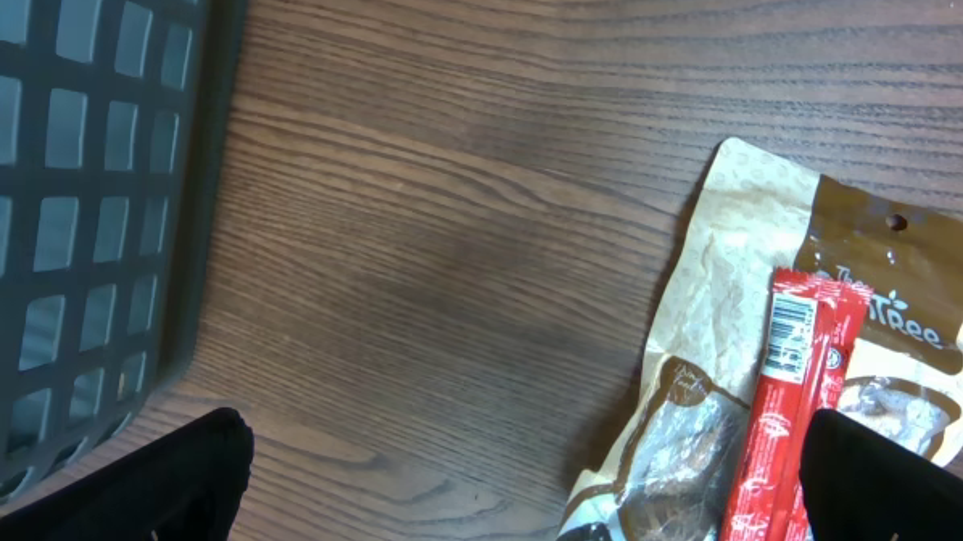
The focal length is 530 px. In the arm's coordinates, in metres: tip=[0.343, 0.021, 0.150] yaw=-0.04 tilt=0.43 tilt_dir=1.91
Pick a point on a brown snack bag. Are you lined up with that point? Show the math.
Brown snack bag: at (939, 364)
Where the gripper would land: (569, 307)
Offset right in the picture: about 0.148 m
Offset up in the picture: about -0.014 m
Picture right, in the arm's axes = (cos(yaw), sin(yaw)) = (cos(-0.04), sin(-0.04)) = (0.999, -0.040)
Picture up, in the arm's axes = (-sin(yaw), cos(yaw)) = (0.040, 0.999)
Move = offset right * picture right + offset up * picture up = 0.148 * (0.999, -0.040) + (-0.014) * (0.040, 0.999) = (0.147, -0.020) m
New position = tip + move = (0.343, 0.021) + (0.147, -0.020) = (0.490, 0.001) m
Length of the move = sqrt(0.147^2 + (-0.020)^2) = 0.148 m
Lined up (within 0.02 m)? 0.148 >= 0.02, so no
